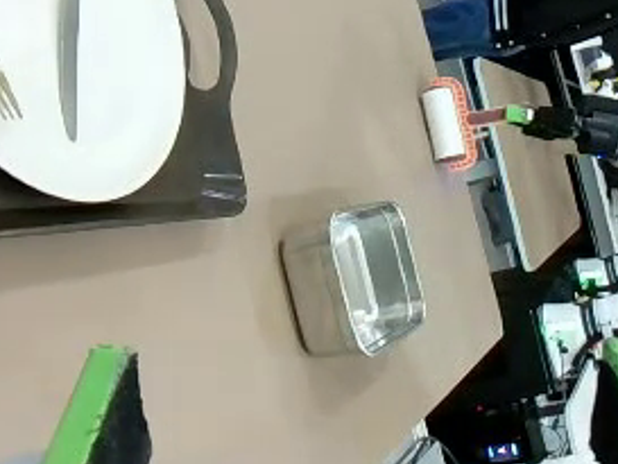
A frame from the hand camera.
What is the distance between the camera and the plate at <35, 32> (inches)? 18.0 inches
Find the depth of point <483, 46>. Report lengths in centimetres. 259.0 centimetres
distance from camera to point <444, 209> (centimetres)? 113.4 centimetres
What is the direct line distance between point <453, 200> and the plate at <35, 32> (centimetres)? 82.8 centimetres
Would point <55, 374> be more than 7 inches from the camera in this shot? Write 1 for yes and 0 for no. 1
